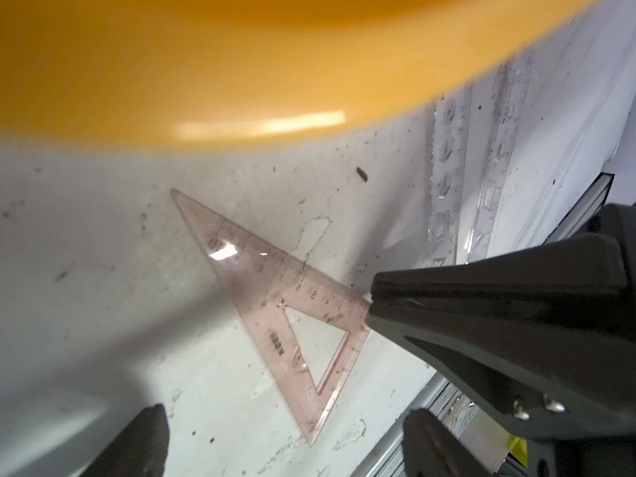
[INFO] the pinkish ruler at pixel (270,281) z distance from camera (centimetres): 11
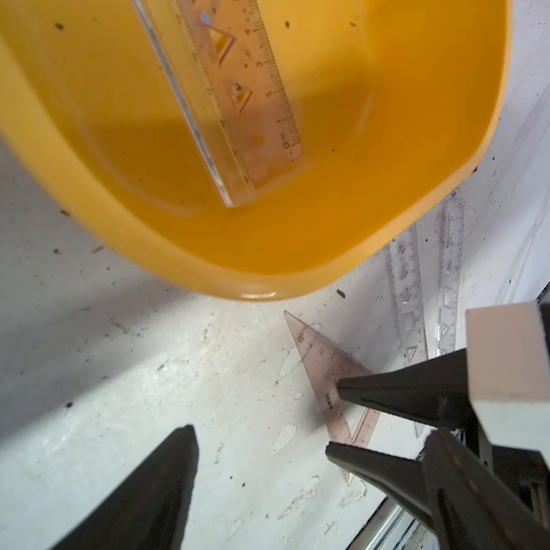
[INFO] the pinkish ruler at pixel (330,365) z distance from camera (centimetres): 19
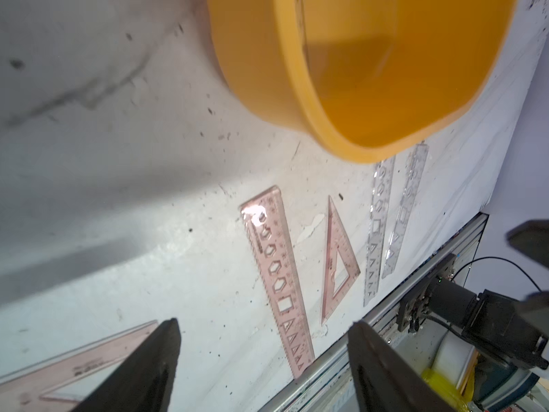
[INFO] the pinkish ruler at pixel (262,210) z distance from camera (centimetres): 15
